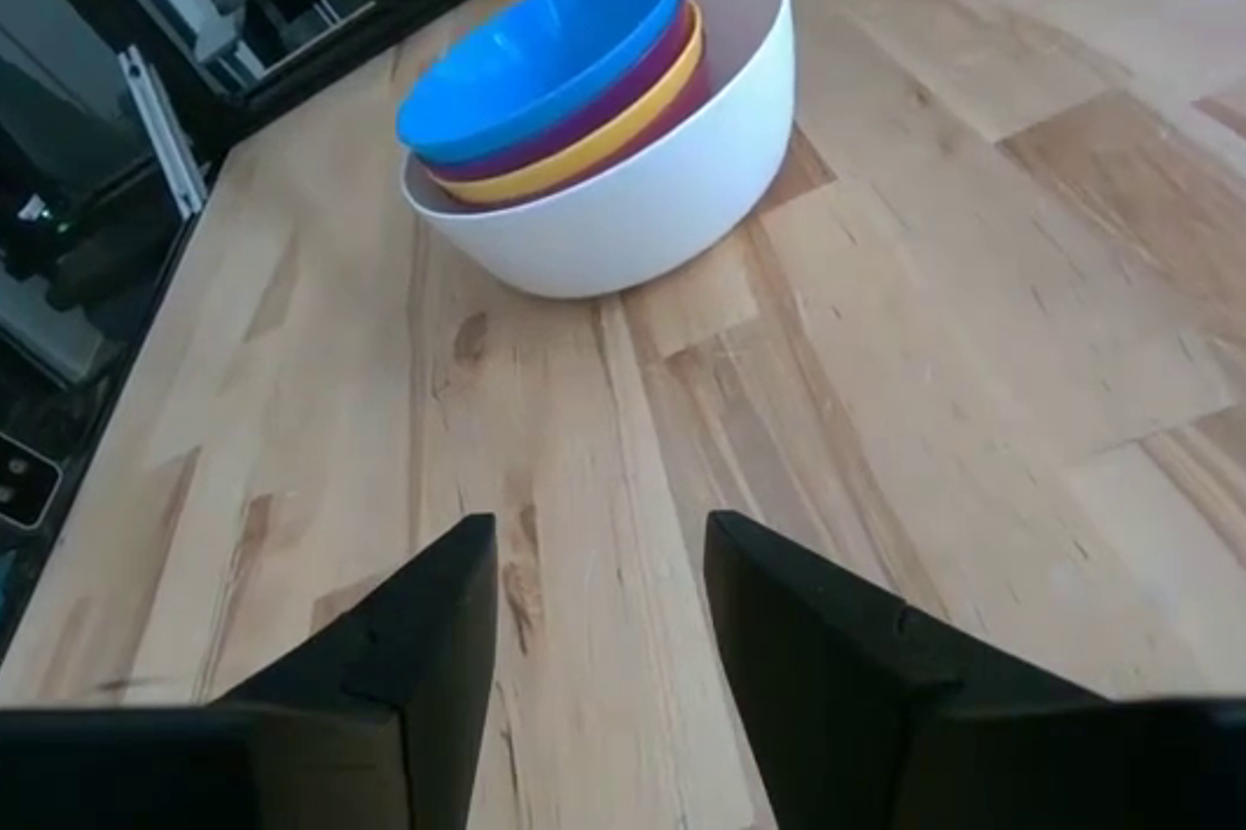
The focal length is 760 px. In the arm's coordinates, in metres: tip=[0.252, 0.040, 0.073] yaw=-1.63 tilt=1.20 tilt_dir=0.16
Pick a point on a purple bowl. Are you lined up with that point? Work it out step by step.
Purple bowl: pixel (658, 59)
Where the gripper would land if lowered straight down: (785, 756)
Offset right in the image: about 0.025 m (measured in the arm's xy plane; from this camera angle, the point appears left of the landing spot)
Offset up in the image: about 0.182 m
Image right, in the arm's axes = (cos(yaw), sin(yaw)) = (cos(-1.63), sin(-1.63)) = (-0.059, -0.998)
Image up, in the arm's axes = (-sin(yaw), cos(yaw)) = (0.998, -0.059)
Move = offset right * image right + offset up * image up = 0.025 * (-0.059, -0.998) + 0.182 * (0.998, -0.059) = (0.180, -0.036) m
New position = tip + move = (0.252, 0.040) + (0.180, -0.036) = (0.432, 0.004) m
Length of the move = sqrt(0.180^2 + (-0.036)^2) = 0.184 m
Lined up (within 0.02 m)? 0.184 >= 0.02, so no
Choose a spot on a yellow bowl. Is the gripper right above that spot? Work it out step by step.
Yellow bowl: pixel (564, 164)
Where the gripper would land if lowered straight down: (785, 756)
Offset right in the image: about -0.013 m
Offset up in the image: about 0.164 m
Image right, in the arm's axes = (cos(yaw), sin(yaw)) = (cos(-1.63), sin(-1.63)) = (-0.059, -0.998)
Image up, in the arm's axes = (-sin(yaw), cos(yaw)) = (0.998, -0.059)
Move = offset right * image right + offset up * image up = -0.013 * (-0.059, -0.998) + 0.164 * (0.998, -0.059) = (0.164, 0.003) m
New position = tip + move = (0.252, 0.040) + (0.164, 0.003) = (0.416, 0.043) m
Length of the move = sqrt(0.164^2 + 0.003^2) = 0.164 m
Lined up (within 0.02 m)? 0.164 >= 0.02, so no
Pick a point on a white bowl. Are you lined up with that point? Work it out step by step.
White bowl: pixel (580, 244)
Where the gripper would land if lowered straight down: (785, 756)
Offset right in the image: about -0.018 m
Offset up in the image: about 0.151 m
Image right, in the arm's axes = (cos(yaw), sin(yaw)) = (cos(-1.63), sin(-1.63)) = (-0.059, -0.998)
Image up, in the arm's axes = (-sin(yaw), cos(yaw)) = (0.998, -0.059)
Move = offset right * image right + offset up * image up = -0.018 * (-0.059, -0.998) + 0.151 * (0.998, -0.059) = (0.152, 0.009) m
New position = tip + move = (0.252, 0.040) + (0.152, 0.009) = (0.404, 0.049) m
Length of the move = sqrt(0.152^2 + 0.009^2) = 0.152 m
Lined up (within 0.02 m)? 0.152 >= 0.02, so no
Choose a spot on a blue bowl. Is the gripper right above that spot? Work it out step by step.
Blue bowl: pixel (550, 54)
Where the gripper would land if lowered straight down: (785, 756)
Offset right in the image: about -0.017 m
Offset up in the image: about 0.271 m
Image right, in the arm's axes = (cos(yaw), sin(yaw)) = (cos(-1.63), sin(-1.63)) = (-0.059, -0.998)
Image up, in the arm's axes = (-sin(yaw), cos(yaw)) = (0.998, -0.059)
Move = offset right * image right + offset up * image up = -0.017 * (-0.059, -0.998) + 0.271 * (0.998, -0.059) = (0.271, 0.001) m
New position = tip + move = (0.252, 0.040) + (0.271, 0.001) = (0.523, 0.041) m
Length of the move = sqrt(0.271^2 + 0.001^2) = 0.271 m
Lined up (within 0.02 m)? 0.271 >= 0.02, so no
